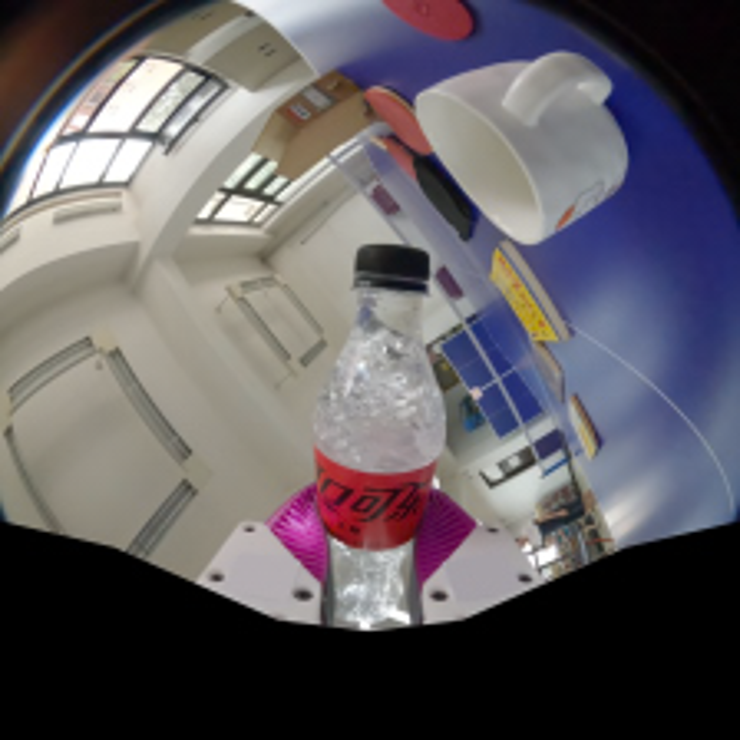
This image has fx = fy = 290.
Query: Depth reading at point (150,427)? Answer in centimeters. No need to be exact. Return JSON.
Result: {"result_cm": 185}
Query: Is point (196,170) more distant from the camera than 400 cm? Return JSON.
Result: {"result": false}
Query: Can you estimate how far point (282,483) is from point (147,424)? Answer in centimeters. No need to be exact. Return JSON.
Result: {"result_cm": 192}
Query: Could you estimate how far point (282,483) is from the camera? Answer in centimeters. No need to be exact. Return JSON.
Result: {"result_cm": 330}
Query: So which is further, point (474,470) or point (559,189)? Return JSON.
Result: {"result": "point (474,470)"}
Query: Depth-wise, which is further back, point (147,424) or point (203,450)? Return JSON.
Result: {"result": "point (203,450)"}
